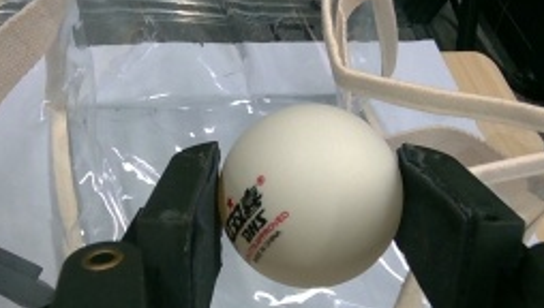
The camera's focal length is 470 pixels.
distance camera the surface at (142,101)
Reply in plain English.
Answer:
About 13.3 inches.
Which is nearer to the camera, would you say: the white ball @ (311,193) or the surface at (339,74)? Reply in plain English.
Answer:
Looks like the white ball @ (311,193).
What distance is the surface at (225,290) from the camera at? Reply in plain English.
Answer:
It's about 11.5 inches away.
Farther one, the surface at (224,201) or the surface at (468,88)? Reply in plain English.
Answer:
Probably the surface at (468,88).
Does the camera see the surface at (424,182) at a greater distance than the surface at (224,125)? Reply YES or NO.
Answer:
NO
